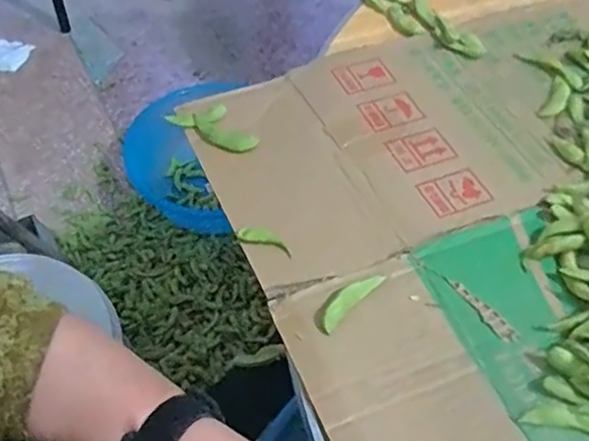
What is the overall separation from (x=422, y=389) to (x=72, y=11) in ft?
6.179

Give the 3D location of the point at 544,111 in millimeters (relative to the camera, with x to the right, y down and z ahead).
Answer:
(229, -99, 557)

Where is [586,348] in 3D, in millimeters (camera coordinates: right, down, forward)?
(193, 85, 398)

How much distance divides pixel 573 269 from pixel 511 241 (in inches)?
1.89

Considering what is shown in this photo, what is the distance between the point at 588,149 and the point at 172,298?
85.0cm

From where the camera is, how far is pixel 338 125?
535mm

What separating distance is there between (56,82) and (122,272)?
770mm

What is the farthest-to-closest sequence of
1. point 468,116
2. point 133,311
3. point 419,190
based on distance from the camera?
point 133,311 > point 468,116 > point 419,190

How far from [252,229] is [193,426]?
19.1 centimetres

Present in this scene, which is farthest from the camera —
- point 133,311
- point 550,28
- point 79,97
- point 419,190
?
point 79,97

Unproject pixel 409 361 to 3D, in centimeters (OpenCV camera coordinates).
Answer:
(7.8, 9.6, 40.4)

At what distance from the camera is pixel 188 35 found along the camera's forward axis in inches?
72.79

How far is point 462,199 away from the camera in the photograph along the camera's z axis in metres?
0.491

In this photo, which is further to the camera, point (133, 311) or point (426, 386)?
point (133, 311)

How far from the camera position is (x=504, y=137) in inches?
21.15

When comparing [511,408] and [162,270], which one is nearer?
[511,408]

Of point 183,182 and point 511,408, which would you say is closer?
point 511,408

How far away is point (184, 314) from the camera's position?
115.1 centimetres

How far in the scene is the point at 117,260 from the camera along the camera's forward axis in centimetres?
127.7

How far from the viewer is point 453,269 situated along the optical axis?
450 millimetres

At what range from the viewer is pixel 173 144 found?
145.5 cm

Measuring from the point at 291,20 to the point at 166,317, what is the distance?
1.207 meters

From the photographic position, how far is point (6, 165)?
1.513 m
